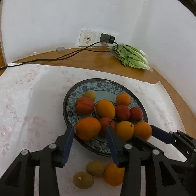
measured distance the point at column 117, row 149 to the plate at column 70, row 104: 11.9 centimetres
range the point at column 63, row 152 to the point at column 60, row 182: 7.5 centimetres
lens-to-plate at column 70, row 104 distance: 16.7 centimetres
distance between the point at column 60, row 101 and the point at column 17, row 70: 19.2 centimetres
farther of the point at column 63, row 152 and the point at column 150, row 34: The point at column 150, row 34
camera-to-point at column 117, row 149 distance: 7.4 centimetres
